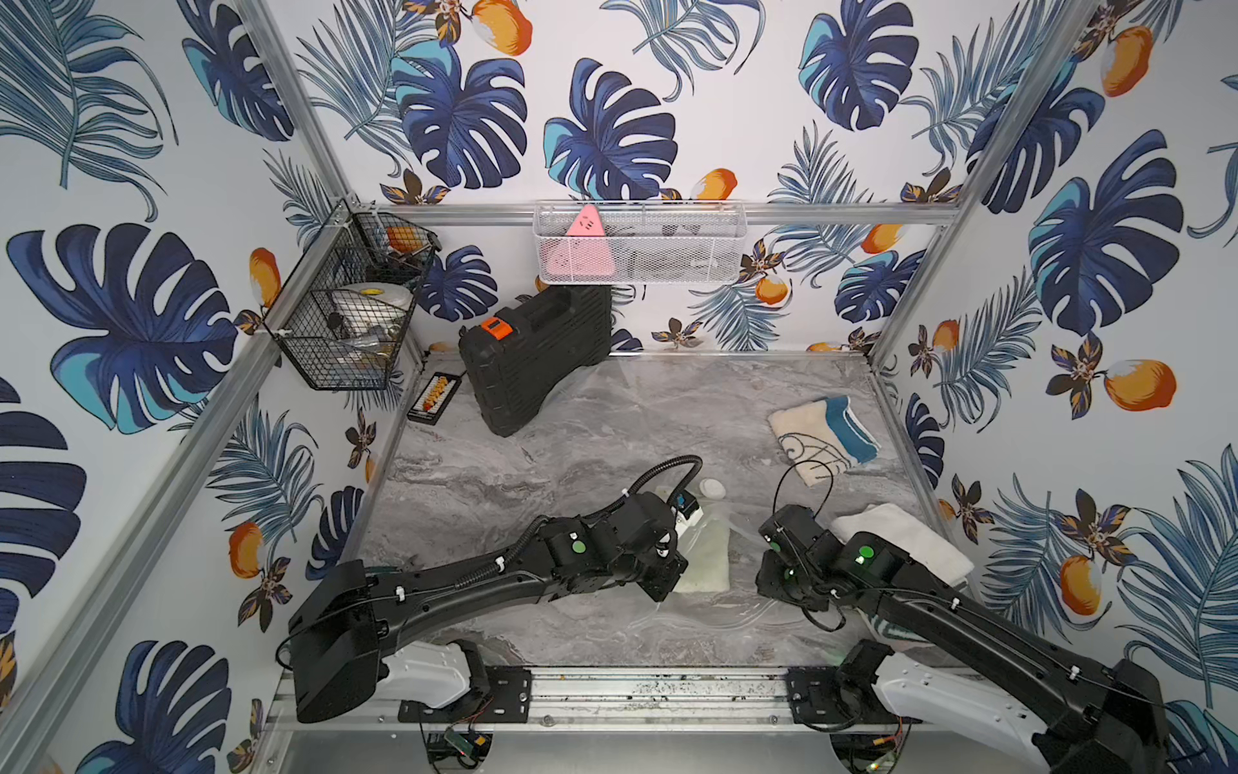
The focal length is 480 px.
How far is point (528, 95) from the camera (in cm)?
79.9
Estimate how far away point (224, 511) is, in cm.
66.5
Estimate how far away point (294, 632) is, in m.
0.456
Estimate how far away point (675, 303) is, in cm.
115.6
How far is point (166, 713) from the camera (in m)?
0.574
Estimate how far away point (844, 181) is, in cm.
91.7
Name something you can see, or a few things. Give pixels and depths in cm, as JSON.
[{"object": "black plastic tool case", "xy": [516, 358], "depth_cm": 91.1}, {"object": "small black orange box", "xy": [431, 406], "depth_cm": 111.1}, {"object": "black wire basket", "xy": [340, 321], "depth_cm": 85.7}, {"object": "pink triangle object", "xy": [583, 252], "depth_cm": 90.9}]
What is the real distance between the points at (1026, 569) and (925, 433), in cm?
34.8
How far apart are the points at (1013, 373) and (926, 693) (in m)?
0.565
